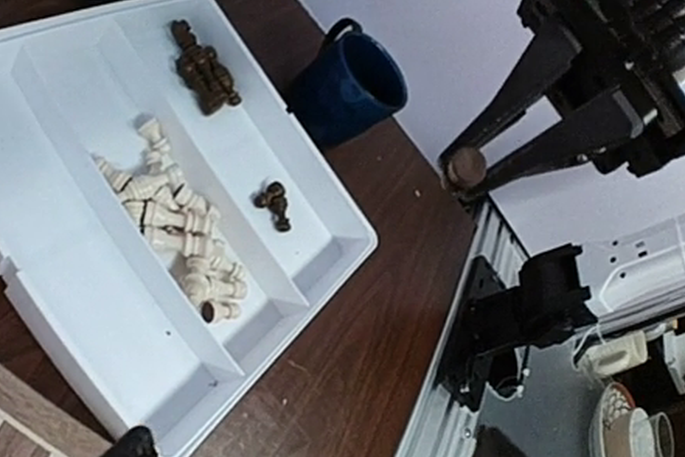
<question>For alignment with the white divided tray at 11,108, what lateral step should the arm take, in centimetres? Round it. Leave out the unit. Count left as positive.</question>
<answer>+20</answer>
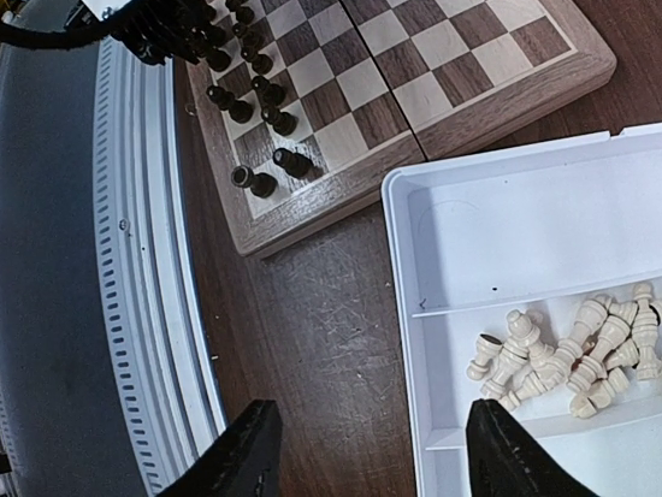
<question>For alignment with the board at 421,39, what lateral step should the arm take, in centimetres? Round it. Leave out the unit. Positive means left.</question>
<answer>-3</answer>
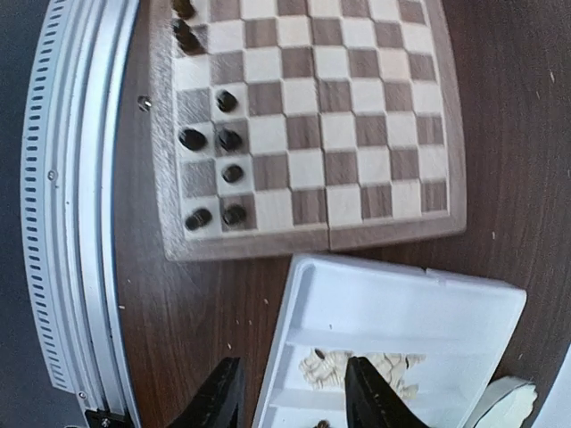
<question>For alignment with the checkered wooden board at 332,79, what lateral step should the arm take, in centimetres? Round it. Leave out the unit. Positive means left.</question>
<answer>-3</answer>
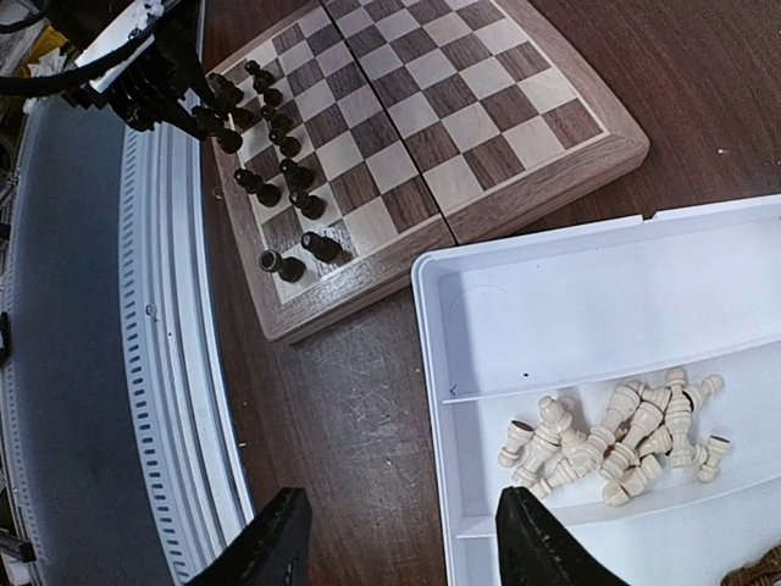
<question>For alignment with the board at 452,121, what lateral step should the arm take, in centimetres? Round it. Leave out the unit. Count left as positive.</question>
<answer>-3</answer>
